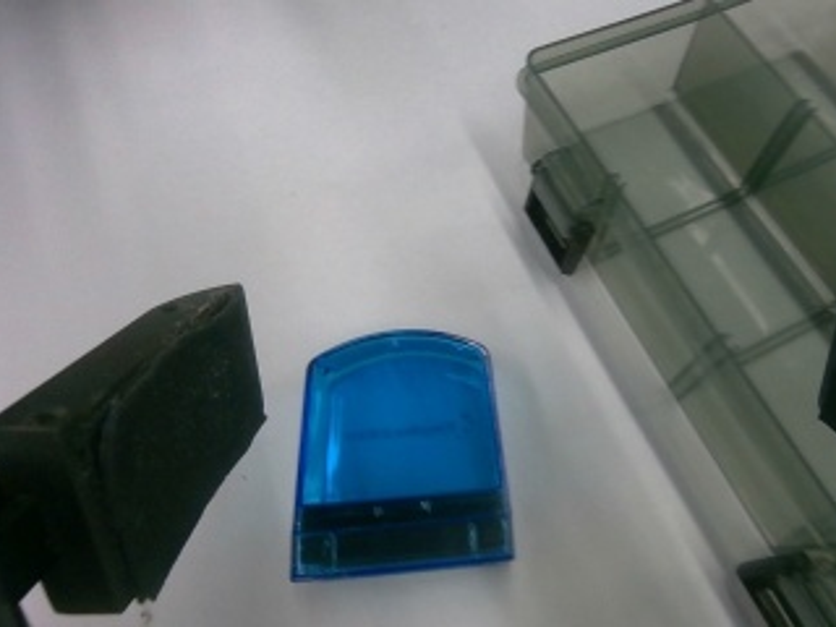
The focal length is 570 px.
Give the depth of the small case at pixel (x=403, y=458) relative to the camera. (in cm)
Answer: 13.5
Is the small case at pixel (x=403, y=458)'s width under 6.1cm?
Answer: yes
